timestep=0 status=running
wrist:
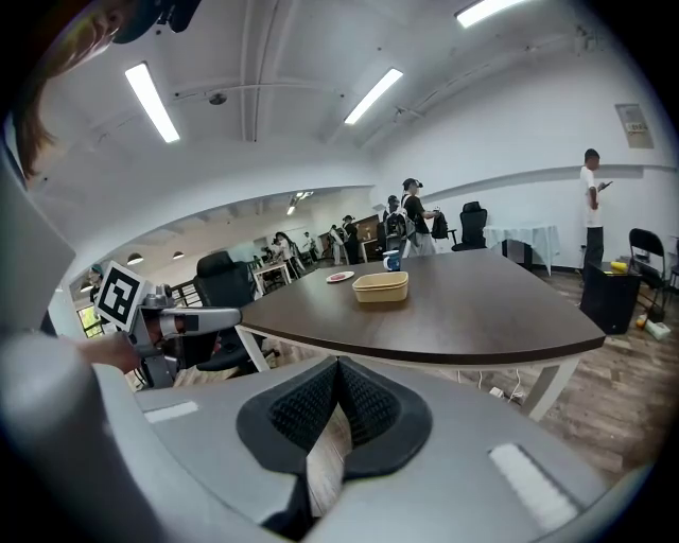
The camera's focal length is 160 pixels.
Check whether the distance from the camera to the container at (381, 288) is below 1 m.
Yes
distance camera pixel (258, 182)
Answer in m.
2.57
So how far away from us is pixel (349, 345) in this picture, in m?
0.32
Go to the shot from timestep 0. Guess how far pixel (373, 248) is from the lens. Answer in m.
4.48
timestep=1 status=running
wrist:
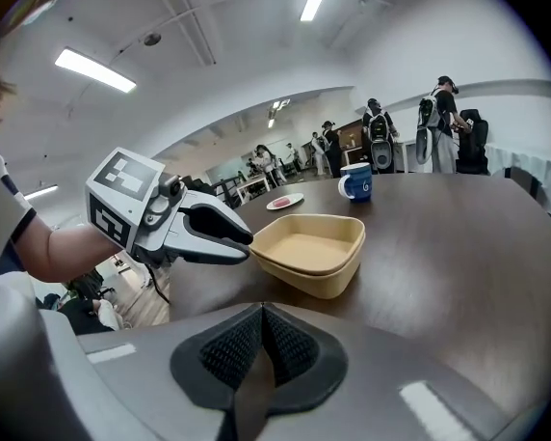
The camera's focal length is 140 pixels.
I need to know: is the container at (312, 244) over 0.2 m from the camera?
Yes
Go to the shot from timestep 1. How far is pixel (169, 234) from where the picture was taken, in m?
0.14
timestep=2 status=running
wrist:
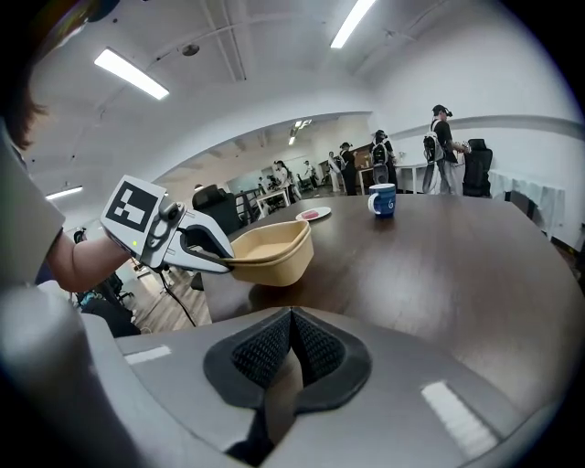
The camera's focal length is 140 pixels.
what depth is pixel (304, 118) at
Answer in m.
2.38
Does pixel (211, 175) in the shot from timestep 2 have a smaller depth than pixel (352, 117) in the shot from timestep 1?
No
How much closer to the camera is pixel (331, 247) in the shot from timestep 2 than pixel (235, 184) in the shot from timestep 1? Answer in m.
3.72
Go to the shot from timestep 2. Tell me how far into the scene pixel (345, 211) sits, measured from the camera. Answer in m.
0.54
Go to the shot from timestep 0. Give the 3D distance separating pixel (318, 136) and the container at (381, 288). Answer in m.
4.12
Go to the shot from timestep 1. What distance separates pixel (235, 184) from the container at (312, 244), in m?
4.14
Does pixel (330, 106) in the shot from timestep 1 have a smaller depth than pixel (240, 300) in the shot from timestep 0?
No
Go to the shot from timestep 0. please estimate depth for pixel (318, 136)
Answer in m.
3.01
